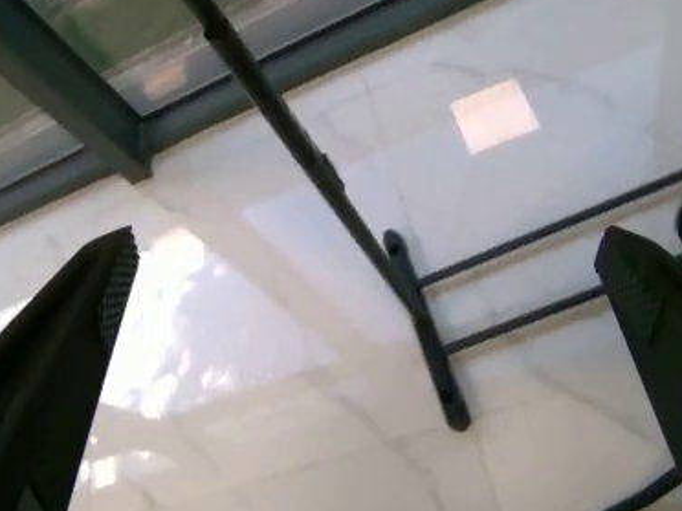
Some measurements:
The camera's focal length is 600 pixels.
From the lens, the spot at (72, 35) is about 131 centimeters away.
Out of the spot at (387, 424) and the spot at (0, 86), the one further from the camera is the spot at (0, 86).
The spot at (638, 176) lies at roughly 109 centimeters from the camera.
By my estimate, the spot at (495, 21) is 134 centimeters from the camera.
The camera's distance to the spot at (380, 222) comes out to 123 centimeters.
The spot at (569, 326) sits 102 centimeters from the camera.
